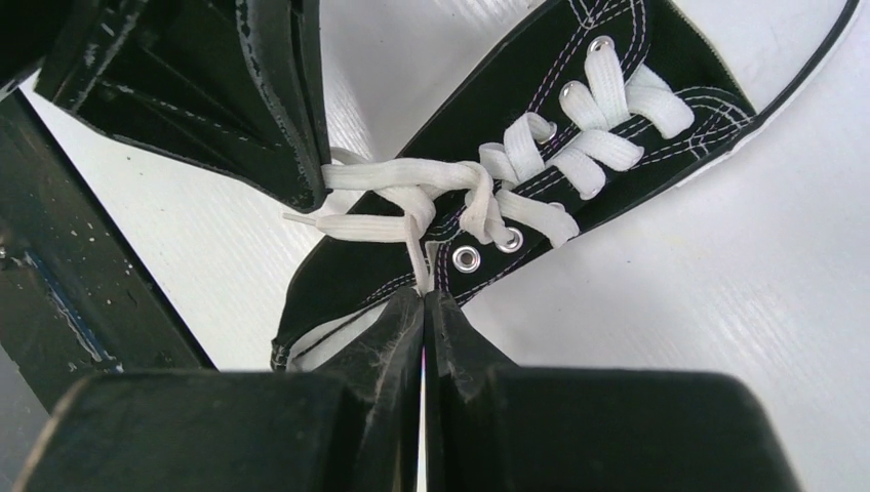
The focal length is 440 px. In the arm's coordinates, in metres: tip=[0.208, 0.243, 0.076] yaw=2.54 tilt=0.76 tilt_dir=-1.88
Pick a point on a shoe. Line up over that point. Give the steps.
Shoe: pixel (635, 86)
Where the gripper would land: (463, 262)
Gap right in the picture ≈ 0.066 m
Gap up in the picture ≈ 0.071 m
Picture right, in the arm's axes = (cos(yaw), sin(yaw)) = (cos(2.54), sin(2.54)) = (-0.824, 0.566)
Picture up, in the arm's axes = (-sin(yaw), cos(yaw)) = (-0.566, -0.824)
Move = gap right * picture right + gap up * picture up = 0.066 * (-0.824, 0.566) + 0.071 * (-0.566, -0.824) = (-0.095, -0.021) m
Goal = tip + move = (0.208, 0.243) + (-0.095, -0.021) = (0.113, 0.222) m
Length of the move = sqrt((-0.095)^2 + (-0.021)^2) = 0.097 m
Lined up before moving (within 0.02 m)? 0.097 >= 0.02, so no
